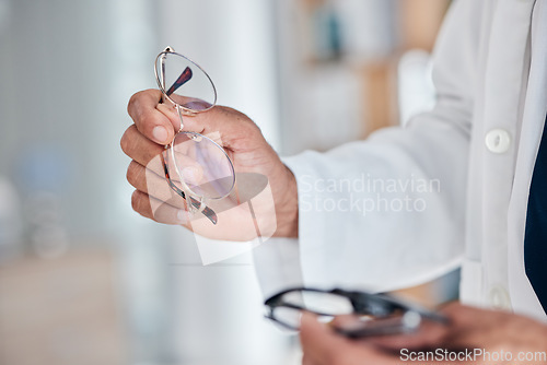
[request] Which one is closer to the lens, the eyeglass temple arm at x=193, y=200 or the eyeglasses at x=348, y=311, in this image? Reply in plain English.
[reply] The eyeglasses is nearer the lens.
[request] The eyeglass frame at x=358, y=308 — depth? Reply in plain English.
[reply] Around 21.6 inches.
